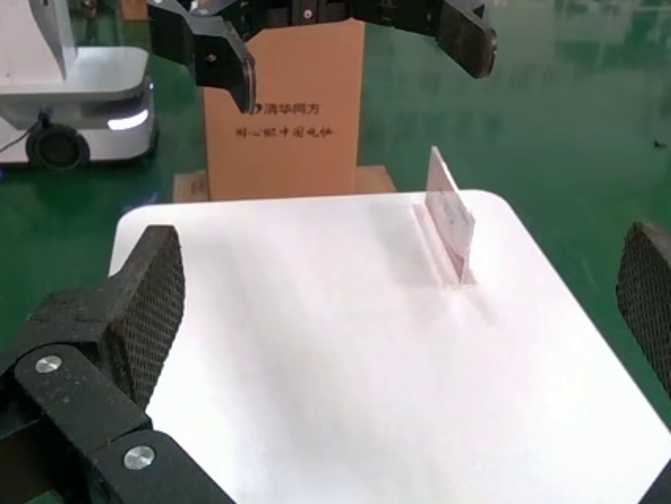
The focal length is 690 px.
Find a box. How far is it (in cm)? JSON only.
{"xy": [280, 147], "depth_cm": 157.9}
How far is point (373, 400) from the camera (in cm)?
71.5
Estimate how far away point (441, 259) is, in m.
0.91
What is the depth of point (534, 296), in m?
0.84
